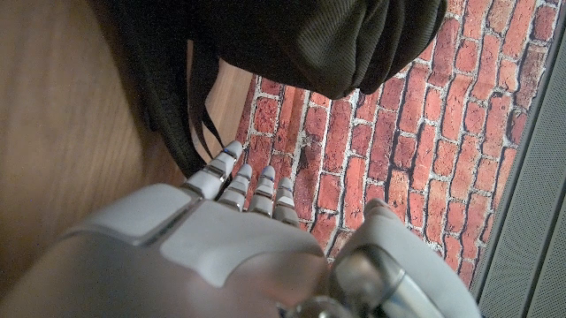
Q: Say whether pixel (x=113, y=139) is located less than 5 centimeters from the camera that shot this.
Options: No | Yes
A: No
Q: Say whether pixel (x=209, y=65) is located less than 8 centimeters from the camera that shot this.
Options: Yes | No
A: No
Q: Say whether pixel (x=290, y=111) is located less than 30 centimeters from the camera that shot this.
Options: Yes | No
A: No
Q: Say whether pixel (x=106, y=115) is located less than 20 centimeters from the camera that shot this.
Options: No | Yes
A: Yes
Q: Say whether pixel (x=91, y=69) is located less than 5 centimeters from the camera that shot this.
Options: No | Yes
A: No
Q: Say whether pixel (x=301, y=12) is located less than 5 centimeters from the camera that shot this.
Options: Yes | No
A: No
